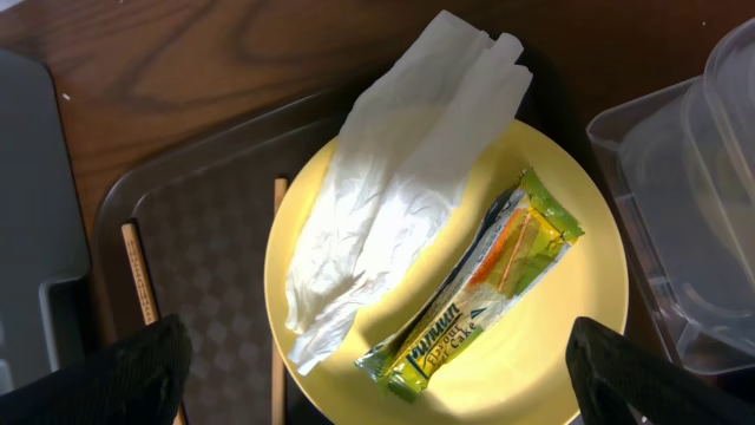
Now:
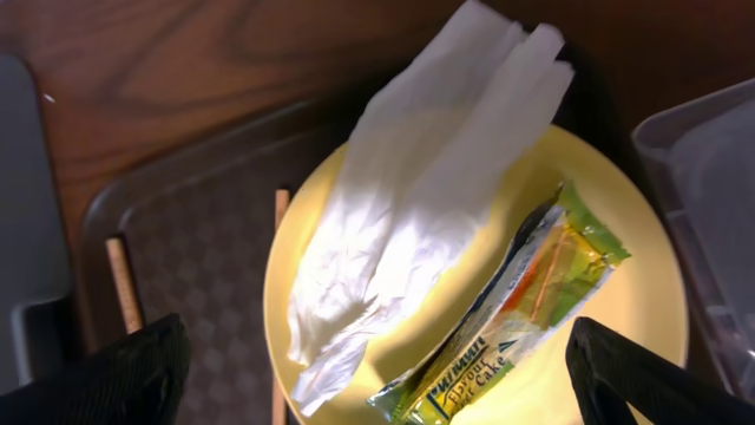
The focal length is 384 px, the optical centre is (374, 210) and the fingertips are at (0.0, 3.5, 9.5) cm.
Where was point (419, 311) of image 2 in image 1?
[401, 283]
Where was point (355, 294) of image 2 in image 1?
[345, 270]
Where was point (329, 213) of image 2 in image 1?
[322, 198]
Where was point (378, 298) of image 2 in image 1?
[365, 273]
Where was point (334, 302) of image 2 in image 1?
[326, 278]
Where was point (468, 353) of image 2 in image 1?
[445, 320]
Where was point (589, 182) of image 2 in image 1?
[547, 169]
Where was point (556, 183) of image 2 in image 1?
[520, 170]
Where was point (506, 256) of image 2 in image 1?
[477, 234]
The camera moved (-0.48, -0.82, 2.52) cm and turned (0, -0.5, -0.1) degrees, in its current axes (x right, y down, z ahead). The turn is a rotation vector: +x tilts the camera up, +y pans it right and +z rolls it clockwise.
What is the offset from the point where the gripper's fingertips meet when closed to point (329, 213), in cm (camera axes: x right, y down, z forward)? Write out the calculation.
In image 1: (322, 198)
Lens distortion: small
Corrected for the turn = (322, 198) rotated by (0, 0.5, 0.1) degrees = (325, 198)
Shift in y = 198 - 213 = -15 px
Pixels from centre = 198 - 210 = -12 px
Depth = (focal length * move down - pixels from centre * move ahead) / shift = (384 * (-0.82) - (-12) * 2.52) / (-15) = (-314.88 - (-30.24)) / (-15) = -284.64 / (-15) = 19.0 cm
Right of the camera = (x - centre x) * depth / focal length = (329 - 374) * 19.0 / 384 = -2.2 cm
Down from the camera = (y - centre y) * depth / focal length = (213 - 210) * 19.0 / 384 = 0.1 cm
Offset = (right, down, depth) - fingertips = (-2.2, 0.1, 19.0) - (0.0, 3.5, 9.5) = (-2.2, -3.4, 9.5) cm
Between the fingers? no
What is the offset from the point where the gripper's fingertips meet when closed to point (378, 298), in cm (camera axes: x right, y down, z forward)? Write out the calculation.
In image 1: (365, 273)
Lens distortion: small
Corrected for the turn = (365, 273) rotated by (0, 0.5, 0.1) degrees = (368, 273)
Shift in y = 273 - 298 = -25 px
Pixels from centre = 273 - 210 = 63 px
Depth = (focal length * move down - pixels from centre * move ahead) / shift = (384 * (-0.82) - 63 * 2.52) / (-25) = (-314.88 - 158.76) / (-25) = -473.64 / (-25) = 18.9 cm
Right of the camera = (x - centre x) * depth / focal length = (378 - 374) * 18.9 / 384 = 0.2 cm
Down from the camera = (y - centre y) * depth / focal length = (298 - 210) * 18.9 / 384 = 4.3 cm
Offset = (right, down, depth) - fingertips = (0.2, 4.3, 18.9) - (0.0, 3.5, 9.5) = (0.2, 0.8, 9.4) cm
Between the fingers? no
